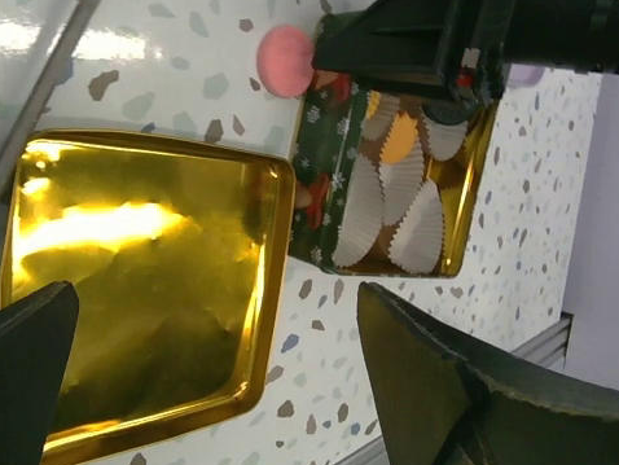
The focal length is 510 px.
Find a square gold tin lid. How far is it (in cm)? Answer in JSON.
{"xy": [166, 229], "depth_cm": 29.1}
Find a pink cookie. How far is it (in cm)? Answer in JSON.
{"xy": [288, 48], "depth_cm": 31.9}
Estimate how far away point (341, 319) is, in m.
0.415
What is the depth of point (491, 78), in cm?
25.9
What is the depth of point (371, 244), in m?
0.368
